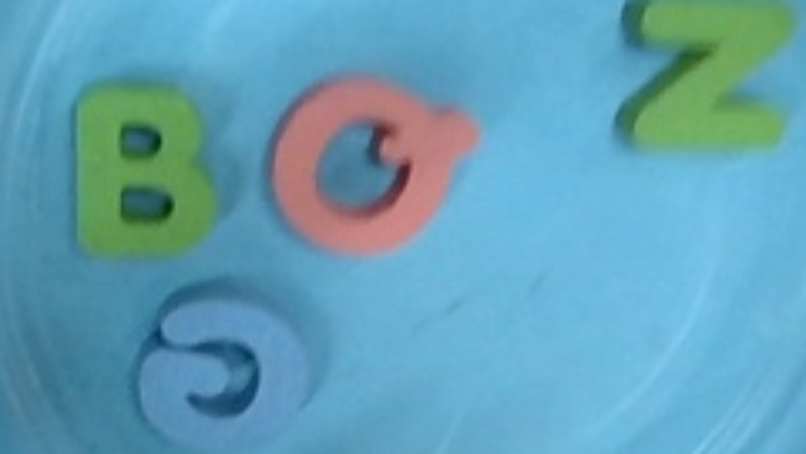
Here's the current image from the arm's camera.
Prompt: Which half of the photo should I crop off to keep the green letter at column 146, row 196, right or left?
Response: Right

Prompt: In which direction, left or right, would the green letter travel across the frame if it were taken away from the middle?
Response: Left

